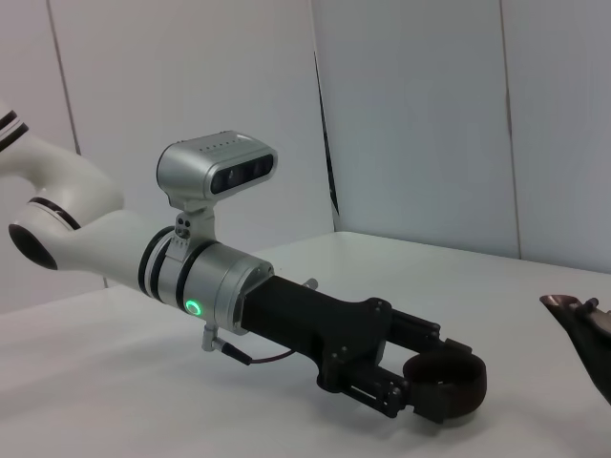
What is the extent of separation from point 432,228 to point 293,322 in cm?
49.4

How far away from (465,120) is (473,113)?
1.7 cm

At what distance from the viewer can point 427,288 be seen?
693 millimetres

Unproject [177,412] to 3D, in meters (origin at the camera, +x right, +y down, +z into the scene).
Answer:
(-0.110, 0.150, 0.477)

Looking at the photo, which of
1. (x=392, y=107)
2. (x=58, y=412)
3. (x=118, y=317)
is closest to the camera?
(x=58, y=412)

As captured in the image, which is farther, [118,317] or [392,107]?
[392,107]

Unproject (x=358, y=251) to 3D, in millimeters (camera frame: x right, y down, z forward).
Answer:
(73, 33, 906)

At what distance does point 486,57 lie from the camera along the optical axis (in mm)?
701

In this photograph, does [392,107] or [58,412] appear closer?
[58,412]

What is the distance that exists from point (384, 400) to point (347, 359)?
35 mm

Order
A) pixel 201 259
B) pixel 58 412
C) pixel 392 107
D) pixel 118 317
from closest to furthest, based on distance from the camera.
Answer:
1. pixel 201 259
2. pixel 58 412
3. pixel 118 317
4. pixel 392 107

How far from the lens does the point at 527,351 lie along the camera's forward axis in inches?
19.87

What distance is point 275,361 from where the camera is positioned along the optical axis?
1.817 feet

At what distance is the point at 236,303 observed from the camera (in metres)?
0.42

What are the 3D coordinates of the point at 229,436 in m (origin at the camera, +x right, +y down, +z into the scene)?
(-0.061, 0.152, 0.428)

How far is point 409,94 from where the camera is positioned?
82.4cm

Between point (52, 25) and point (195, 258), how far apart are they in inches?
19.99

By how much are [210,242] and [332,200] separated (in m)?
0.60

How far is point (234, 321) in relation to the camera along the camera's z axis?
430mm

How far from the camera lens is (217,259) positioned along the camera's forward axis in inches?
17.46

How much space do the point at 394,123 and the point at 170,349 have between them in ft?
1.53

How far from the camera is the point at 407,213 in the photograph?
35.30 inches
